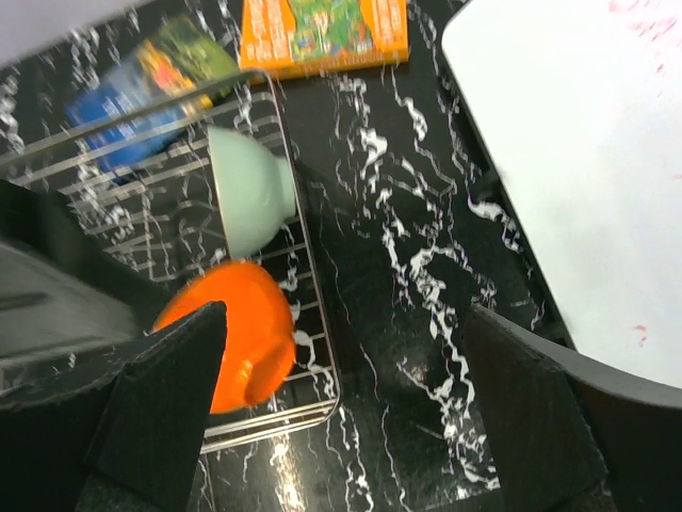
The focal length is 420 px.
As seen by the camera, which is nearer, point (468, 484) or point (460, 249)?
point (468, 484)

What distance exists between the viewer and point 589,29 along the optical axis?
327 millimetres

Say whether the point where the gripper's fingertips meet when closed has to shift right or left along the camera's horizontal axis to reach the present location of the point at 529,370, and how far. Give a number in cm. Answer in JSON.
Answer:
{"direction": "right", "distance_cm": 4.4}

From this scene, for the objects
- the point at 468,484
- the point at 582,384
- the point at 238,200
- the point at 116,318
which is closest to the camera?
the point at 582,384

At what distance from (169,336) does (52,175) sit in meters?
0.556

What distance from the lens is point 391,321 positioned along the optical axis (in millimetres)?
398

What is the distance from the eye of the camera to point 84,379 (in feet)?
0.269

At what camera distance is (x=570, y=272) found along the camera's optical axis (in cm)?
34.0

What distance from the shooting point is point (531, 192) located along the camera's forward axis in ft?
1.196

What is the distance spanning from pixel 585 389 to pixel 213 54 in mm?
566

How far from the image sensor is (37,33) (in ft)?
1.940

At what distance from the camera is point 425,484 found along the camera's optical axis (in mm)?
356

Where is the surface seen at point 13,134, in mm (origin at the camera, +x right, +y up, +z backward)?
(-458, 173, -569)

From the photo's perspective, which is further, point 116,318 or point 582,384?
point 116,318

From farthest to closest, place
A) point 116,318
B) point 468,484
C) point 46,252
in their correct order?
point 468,484 > point 46,252 > point 116,318

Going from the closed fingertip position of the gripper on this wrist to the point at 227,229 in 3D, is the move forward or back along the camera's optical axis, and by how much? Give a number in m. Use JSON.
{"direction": "forward", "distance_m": 0.179}

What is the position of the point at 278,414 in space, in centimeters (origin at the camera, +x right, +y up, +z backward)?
(-6.3, -14.6, -39.7)

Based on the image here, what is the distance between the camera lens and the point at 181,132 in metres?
0.509

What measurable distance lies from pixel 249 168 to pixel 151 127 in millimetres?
256

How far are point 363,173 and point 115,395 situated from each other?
390 millimetres

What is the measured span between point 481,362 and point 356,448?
0.932ft

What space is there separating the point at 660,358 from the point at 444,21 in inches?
15.91

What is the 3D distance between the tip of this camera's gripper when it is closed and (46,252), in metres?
0.209

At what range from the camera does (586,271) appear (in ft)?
1.087

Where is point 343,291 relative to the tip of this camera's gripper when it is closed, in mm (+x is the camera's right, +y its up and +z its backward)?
(0, -12, -266)

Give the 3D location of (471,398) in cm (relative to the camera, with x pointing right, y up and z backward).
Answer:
(11.1, -12.1, -36.7)

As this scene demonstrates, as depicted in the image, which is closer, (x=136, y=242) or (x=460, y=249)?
(x=460, y=249)
